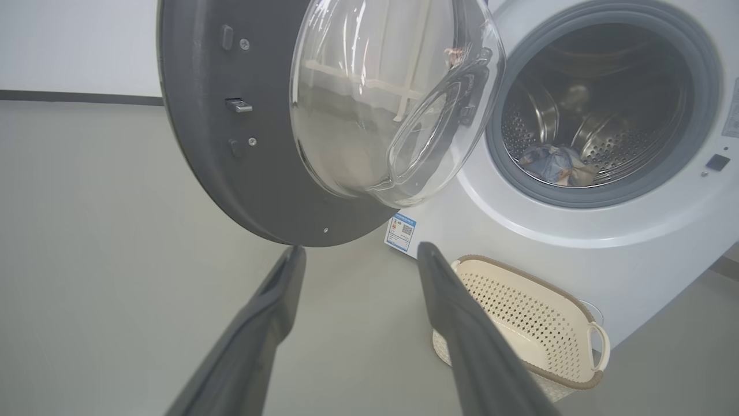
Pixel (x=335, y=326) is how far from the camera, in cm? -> Close to 55.4 centimeters.
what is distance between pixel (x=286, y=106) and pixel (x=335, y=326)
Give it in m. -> About 0.450 meters.
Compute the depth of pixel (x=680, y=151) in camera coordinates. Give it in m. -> The camera is 0.388 meters from pixel (x=680, y=151).
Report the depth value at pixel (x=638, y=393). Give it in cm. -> Depth: 52.2 centimeters.
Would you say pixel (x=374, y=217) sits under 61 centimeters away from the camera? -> yes
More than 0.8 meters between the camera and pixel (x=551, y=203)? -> no
